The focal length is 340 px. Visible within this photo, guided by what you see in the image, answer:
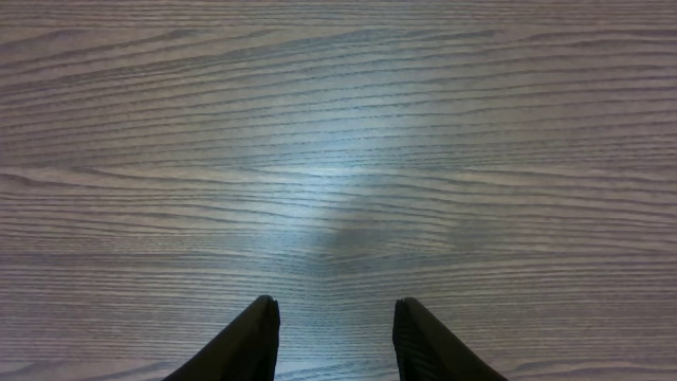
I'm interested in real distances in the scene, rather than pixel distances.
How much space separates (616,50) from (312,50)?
0.859 ft

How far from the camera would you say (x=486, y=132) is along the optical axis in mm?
292

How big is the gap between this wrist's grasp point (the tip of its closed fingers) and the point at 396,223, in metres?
0.202

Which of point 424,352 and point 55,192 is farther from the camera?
point 55,192

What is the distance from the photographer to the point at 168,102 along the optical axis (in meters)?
0.292

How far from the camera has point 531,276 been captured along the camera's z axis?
0.289 meters

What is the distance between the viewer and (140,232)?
29.0 cm

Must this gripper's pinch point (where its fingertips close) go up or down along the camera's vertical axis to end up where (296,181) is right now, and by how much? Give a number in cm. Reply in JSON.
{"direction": "up", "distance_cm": 4.1}

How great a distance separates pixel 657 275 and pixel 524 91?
193mm

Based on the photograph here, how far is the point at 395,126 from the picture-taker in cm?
29.2

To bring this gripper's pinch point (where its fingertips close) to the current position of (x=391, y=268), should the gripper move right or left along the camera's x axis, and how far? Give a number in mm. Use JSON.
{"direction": "right", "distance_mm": 48}

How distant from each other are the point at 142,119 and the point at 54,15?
0.390 feet

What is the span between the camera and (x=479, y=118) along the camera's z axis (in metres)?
0.292

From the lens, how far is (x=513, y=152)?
0.291 metres

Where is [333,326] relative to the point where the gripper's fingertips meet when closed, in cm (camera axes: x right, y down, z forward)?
(-0.1, 8.1, 19.3)

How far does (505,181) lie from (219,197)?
9.56 inches

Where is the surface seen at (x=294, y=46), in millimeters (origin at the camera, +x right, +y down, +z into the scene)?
(-35, -123, 293)

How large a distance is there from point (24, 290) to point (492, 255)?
397 mm

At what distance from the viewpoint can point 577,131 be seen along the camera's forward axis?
0.957ft

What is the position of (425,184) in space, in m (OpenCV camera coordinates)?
(0.076, -0.004, 0.291)

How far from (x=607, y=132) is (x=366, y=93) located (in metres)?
0.210

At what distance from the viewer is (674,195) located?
291mm

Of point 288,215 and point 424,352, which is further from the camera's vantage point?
point 288,215

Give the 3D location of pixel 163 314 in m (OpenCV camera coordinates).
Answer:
(-0.145, 0.106, 0.288)
